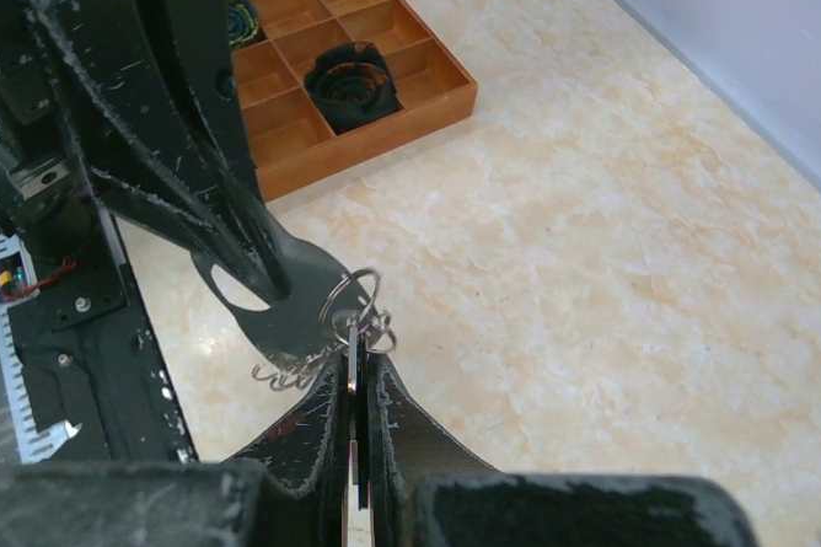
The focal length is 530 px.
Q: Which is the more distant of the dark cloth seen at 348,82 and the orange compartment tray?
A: orange compartment tray
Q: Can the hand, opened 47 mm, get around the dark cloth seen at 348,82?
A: No
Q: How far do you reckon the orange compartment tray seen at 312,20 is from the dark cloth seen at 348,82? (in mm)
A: 155
